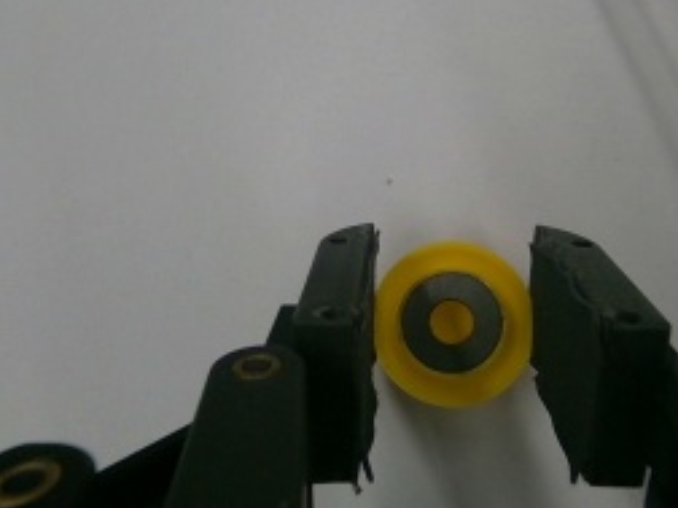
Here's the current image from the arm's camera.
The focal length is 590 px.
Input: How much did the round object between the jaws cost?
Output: The photo doesn't show its price, so I can't tell.
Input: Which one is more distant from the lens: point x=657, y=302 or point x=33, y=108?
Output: point x=33, y=108
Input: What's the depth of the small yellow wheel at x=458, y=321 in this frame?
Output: 9 centimetres
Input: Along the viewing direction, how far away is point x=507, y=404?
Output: 11 centimetres
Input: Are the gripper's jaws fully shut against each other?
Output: No, they are held apart with a round object between them.
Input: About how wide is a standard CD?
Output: About 12 cm
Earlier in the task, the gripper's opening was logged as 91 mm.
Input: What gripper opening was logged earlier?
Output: 91 mm
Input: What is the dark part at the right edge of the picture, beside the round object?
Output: A black gripper jaw
